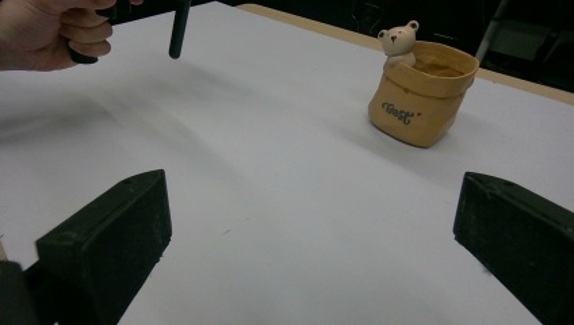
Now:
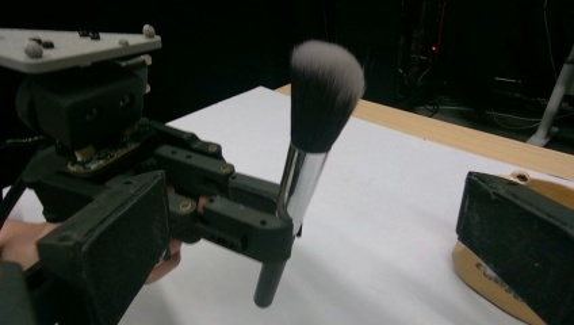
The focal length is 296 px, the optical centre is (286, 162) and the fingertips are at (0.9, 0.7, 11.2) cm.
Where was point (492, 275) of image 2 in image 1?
[393, 111]
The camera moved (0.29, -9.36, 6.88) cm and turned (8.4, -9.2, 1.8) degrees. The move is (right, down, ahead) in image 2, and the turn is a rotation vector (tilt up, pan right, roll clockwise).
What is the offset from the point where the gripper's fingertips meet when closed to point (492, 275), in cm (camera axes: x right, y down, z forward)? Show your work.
Same point in image 1: (393, 111)
Lens distortion: small
Without the rotation = (393, 111) rotated by (-8.4, 9.2, -1.8) degrees = (447, 149)
Disparity in y = 149 - 275 = -126 px
Pixels from centre = 149 - 162 = -13 px
Depth = (focal length · move down - pixels from centre · move ahead) / disparity = (296 · (-9.36) - (-13) · 6.88) / (-126) = (-2770.56 - (-89.44)) / (-126) = -2681.12 / (-126) = 21.3 cm
Right of the camera ≈ 15.0 cm
Down from the camera ≈ 8.3 cm
Offset = (right, down, depth) - fingertips = (15.0, 8.3, 21.3) - (0.9, 0.7, 11.2) = (14.1, 7.6, 10.1) cm
Between the fingers? no
